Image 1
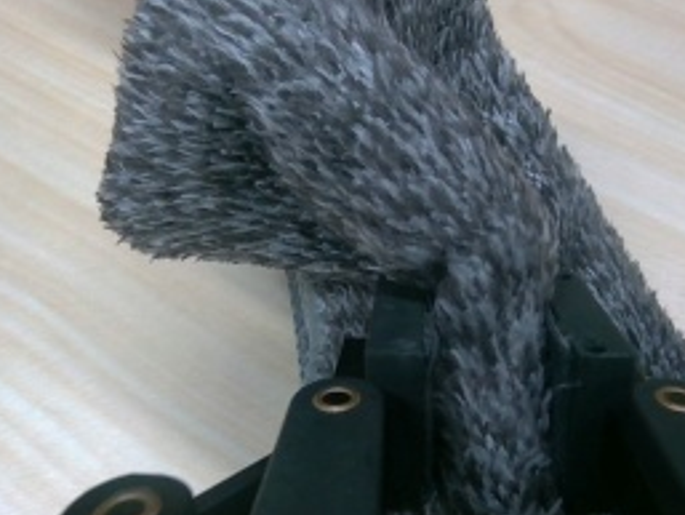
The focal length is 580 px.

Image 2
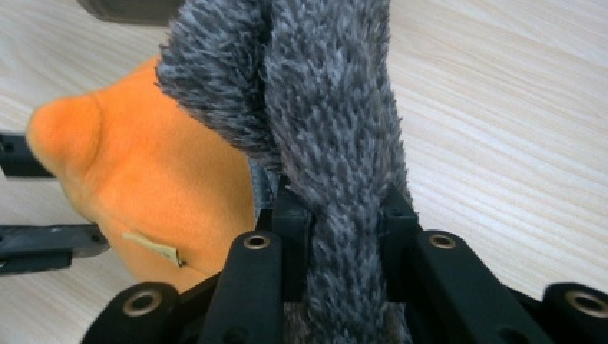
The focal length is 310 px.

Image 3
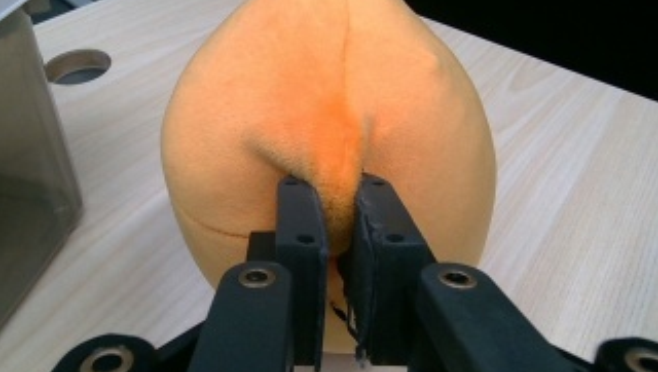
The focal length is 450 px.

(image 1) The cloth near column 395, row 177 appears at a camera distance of 0.081 m.
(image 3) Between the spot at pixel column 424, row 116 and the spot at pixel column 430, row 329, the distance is 0.064 m.
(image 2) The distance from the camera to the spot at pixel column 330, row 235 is 0.074 m.
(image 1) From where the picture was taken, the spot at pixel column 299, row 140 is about 0.085 m away.
